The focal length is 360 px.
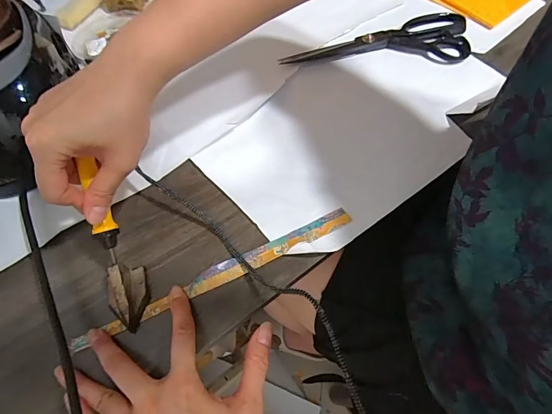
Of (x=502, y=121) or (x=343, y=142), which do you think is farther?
(x=343, y=142)

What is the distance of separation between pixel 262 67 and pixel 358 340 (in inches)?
13.43

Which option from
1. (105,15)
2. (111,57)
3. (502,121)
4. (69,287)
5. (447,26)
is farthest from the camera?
(105,15)

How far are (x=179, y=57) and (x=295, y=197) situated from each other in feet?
0.552

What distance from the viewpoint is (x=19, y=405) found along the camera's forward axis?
293 mm

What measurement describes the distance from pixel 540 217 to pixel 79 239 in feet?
1.246

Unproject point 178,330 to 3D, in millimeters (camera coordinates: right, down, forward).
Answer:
(-78, 99, 290)

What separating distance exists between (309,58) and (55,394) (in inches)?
16.85

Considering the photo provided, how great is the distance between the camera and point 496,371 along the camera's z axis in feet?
0.719

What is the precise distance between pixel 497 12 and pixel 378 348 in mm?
452

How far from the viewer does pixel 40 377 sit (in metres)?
0.302

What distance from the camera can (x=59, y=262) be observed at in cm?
34.3

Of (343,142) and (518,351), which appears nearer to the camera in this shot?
(518,351)

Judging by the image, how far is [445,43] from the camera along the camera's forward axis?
44.5 centimetres

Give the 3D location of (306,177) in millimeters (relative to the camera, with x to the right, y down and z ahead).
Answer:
(32, -31, 377)

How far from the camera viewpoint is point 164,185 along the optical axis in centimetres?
37.7

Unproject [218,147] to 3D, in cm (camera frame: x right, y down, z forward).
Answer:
(-6.3, -6.5, 39.3)

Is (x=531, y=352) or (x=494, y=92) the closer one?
(x=531, y=352)

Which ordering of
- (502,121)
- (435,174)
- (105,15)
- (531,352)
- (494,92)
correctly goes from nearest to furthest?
(531,352)
(502,121)
(435,174)
(494,92)
(105,15)

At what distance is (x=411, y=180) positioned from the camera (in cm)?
37.1

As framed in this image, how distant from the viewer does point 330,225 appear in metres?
0.350

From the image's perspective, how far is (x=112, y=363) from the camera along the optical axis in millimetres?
279

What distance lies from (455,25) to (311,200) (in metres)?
0.313
